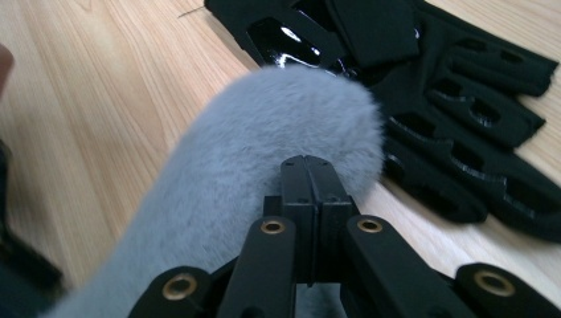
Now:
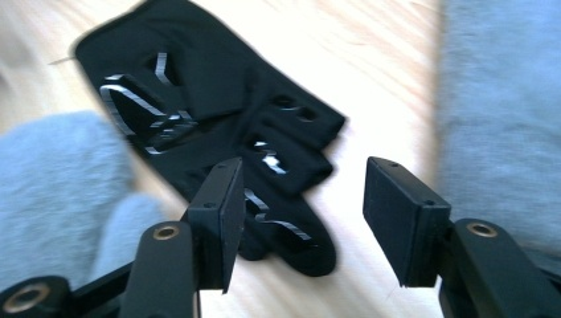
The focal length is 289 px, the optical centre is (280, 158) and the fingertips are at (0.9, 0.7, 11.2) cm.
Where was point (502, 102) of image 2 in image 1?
out of view
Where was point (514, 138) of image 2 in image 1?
out of view
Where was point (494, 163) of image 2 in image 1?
out of view
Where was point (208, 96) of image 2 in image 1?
[373, 40]
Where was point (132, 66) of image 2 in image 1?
[279, 10]
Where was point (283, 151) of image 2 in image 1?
[487, 99]
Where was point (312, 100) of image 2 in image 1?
[505, 43]
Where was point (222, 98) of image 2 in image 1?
[393, 43]
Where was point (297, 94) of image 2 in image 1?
[484, 37]
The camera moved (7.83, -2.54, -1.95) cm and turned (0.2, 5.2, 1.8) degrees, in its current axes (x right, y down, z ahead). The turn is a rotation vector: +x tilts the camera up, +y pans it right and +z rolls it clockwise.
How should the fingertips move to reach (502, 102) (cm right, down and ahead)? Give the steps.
In image 1: out of view, so can't triangulate
Depth by eye ≈ 17.4 cm
Right of the camera ≈ 13.6 cm
Down from the camera ≈ -3.5 cm
From the fingertips = (right, down, depth) − fingertips = (13.6, -3.5, 17.4) − (0.9, 0.7, 11.2) = (12.7, -4.2, 6.2) cm
Would closing now pinch that exact spot? no
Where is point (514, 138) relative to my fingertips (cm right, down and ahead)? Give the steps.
In image 1: out of view, so can't triangulate
Depth by eye ≈ 16.1 cm
Right of the camera ≈ 13.2 cm
Down from the camera ≈ -1.1 cm
From the fingertips = (right, down, depth) − fingertips = (13.2, -1.1, 16.1) − (0.9, 0.7, 11.2) = (12.3, -1.8, 4.9) cm
Would closing now pinch that exact spot? no
